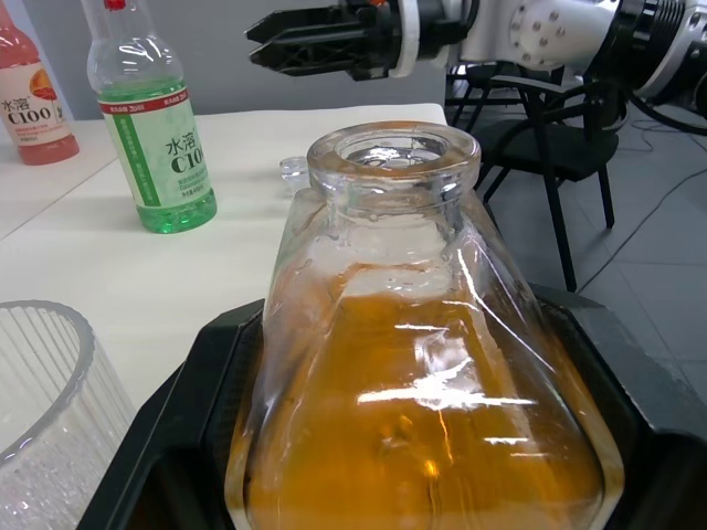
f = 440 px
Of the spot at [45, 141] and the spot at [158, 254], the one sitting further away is the spot at [45, 141].
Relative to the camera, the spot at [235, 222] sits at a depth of 35.9 centimetres.
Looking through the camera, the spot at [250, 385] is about 6.9 centimetres away.
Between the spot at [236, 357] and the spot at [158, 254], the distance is 28.4 centimetres.
